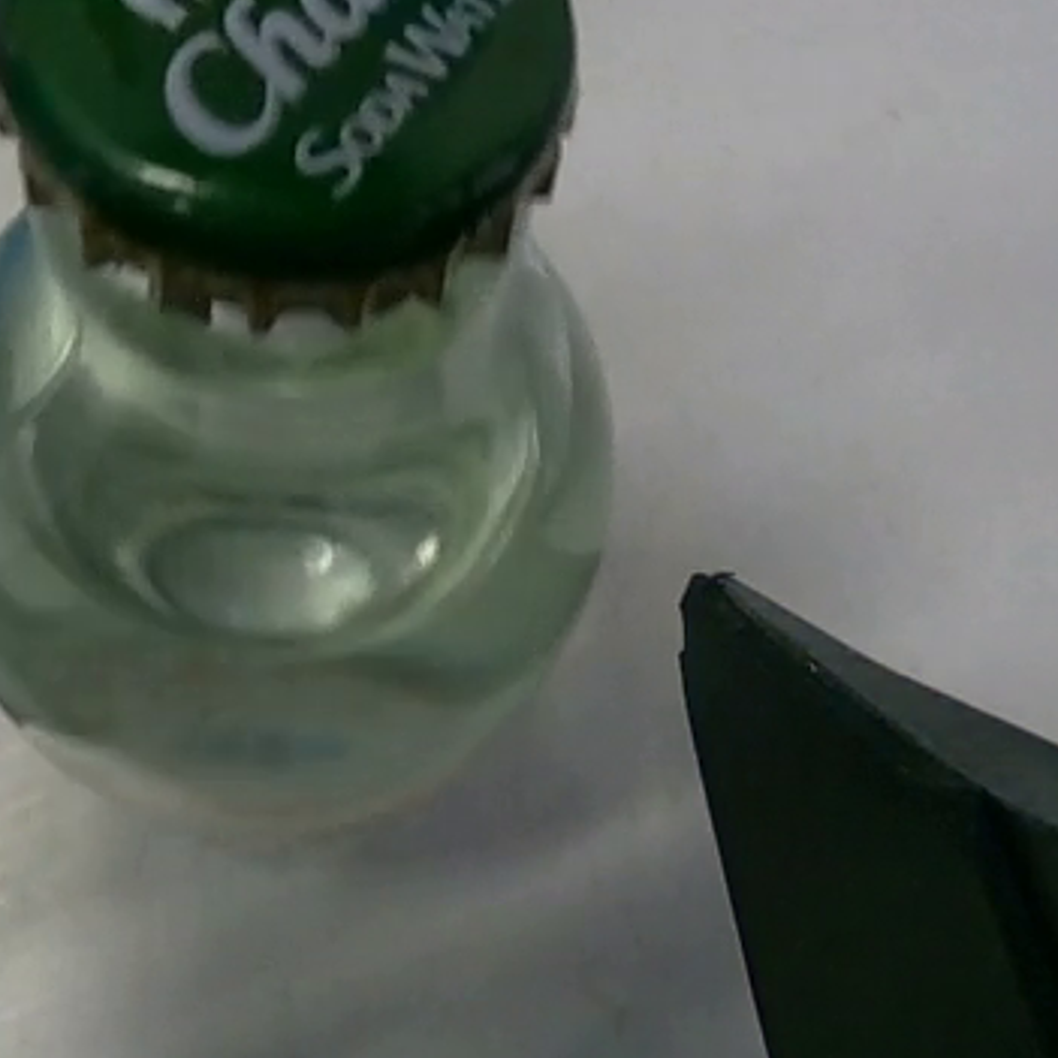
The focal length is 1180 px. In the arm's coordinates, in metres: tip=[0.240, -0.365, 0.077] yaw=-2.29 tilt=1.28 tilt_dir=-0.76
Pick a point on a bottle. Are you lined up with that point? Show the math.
Bottle: at (266, 438)
Where the gripper would land if lowered vertically: (340, 593)
Gap right in the image ~ -0.012 m
Gap up in the image ~ -0.012 m, ignoring height (the point only appears above the landing spot because of the viewpoint)
Image right, in the arm's axes = (cos(yaw), sin(yaw)) = (cos(-2.29), sin(-2.29)) = (-0.659, -0.752)
Image up, in the arm's axes = (-sin(yaw), cos(yaw)) = (0.752, -0.659)
Move = gap right * image right + gap up * image up = -0.012 * (-0.659, -0.752) + (-0.012) * (0.752, -0.659) = (-0.001, 0.017) m
Goal = tip + move = (0.240, -0.365) + (-0.001, 0.017) = (0.239, -0.348) m
Distance to move = sqrt((-0.001)**2 + 0.017**2) = 0.017 m
Lined up (within 0.02 m)? 0.017 < 0.02, so yes
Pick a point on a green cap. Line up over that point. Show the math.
Green cap: at (281, 16)
Where the gripper would land if lowered vertically: (340, 593)
Gap right in the image ~ -0.013 m
Gap up in the image ~ -0.005 m, ignoring height (the point only appears above the landing spot because of the viewpoint)
Image right, in the arm's axes = (cos(yaw), sin(yaw)) = (cos(-2.29), sin(-2.29)) = (-0.659, -0.752)
Image up, in the arm's axes = (-sin(yaw), cos(yaw)) = (0.752, -0.659)
Move = gap right * image right + gap up * image up = -0.013 * (-0.659, -0.752) + (-0.005) * (0.752, -0.659) = (0.005, 0.013) m
Goal = tip + move = (0.240, -0.365) + (0.005, 0.013) = (0.245, -0.352) m
Distance to move = sqrt(0.005**2 + 0.013**2) = 0.014 m
Already lined up (within 0.02 m)? 0.014 < 0.02, so yes
